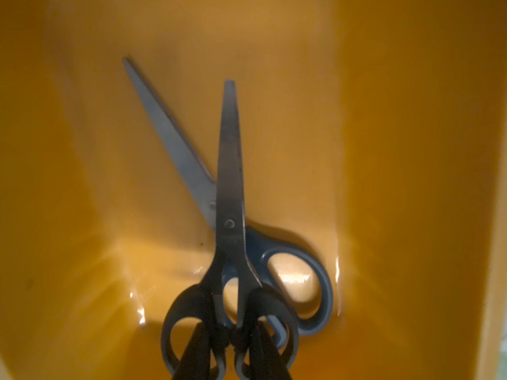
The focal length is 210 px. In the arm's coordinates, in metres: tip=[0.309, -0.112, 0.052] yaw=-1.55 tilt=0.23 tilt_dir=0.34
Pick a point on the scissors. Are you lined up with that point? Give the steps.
Scissors: at (264, 247)
Where the gripper would land: (230, 320)
Gap right in the image: about 0.017 m
Gap up in the image: about 0.018 m
Image right, in the arm's axes = (cos(yaw), sin(yaw)) = (cos(-1.55), sin(-1.55)) = (0.021, -1.000)
Image up, in the arm's axes = (-sin(yaw), cos(yaw)) = (1.000, 0.021)
Move = gap right * image right + gap up * image up = 0.017 * (0.021, -1.000) + 0.018 * (1.000, 0.021) = (0.018, -0.017) m
New position = tip + move = (0.309, -0.112) + (0.018, -0.017) = (0.327, -0.129) m
Length of the move = sqrt(0.018^2 + (-0.017)^2) = 0.025 m
Lined up (within 0.02 m)? 0.025 >= 0.02, so no
